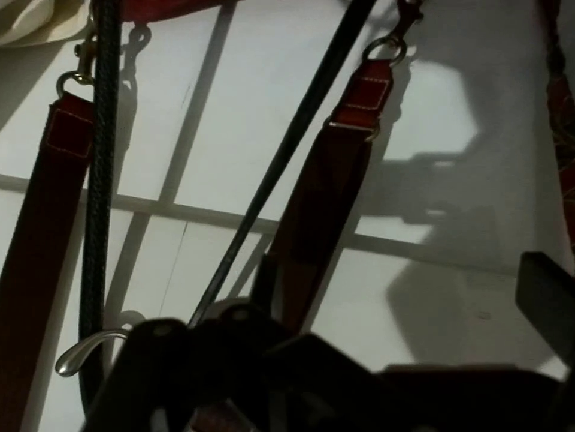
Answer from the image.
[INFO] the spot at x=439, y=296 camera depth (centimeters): 23.6
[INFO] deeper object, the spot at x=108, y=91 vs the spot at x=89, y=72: spot at x=89, y=72
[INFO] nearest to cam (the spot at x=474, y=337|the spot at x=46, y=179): spot at x=474, y=337
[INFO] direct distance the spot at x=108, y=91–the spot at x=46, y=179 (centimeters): 6.9
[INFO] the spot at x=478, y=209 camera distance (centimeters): 25.8
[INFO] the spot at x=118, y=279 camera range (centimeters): 25.7
